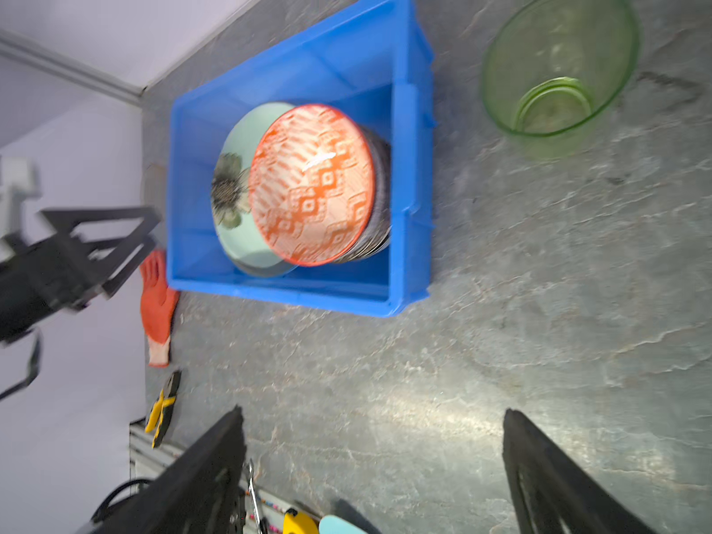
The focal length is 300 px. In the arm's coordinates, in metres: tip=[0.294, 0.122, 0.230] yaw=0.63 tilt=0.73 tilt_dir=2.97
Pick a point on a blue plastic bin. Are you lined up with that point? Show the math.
Blue plastic bin: at (354, 63)
Spot straight below the gripper: (493, 322)
Error right in the image: about -0.123 m
Error up in the image: about 0.246 m
Image right, in the arm's axes = (cos(yaw), sin(yaw)) = (cos(0.63), sin(0.63)) = (0.808, 0.589)
Image up, in the arm's axes = (-sin(yaw), cos(yaw)) = (-0.589, 0.808)
Move = error right * image right + error up * image up = -0.123 * (0.808, 0.589) + 0.246 * (-0.589, 0.808) = (-0.244, 0.126) m
New position = tip + move = (0.294, 0.122) + (-0.244, 0.126) = (0.050, 0.248) m
Length of the move = sqrt((-0.244)^2 + 0.126^2) = 0.275 m
Lined up (within 0.02 m)? 0.275 >= 0.02, so no
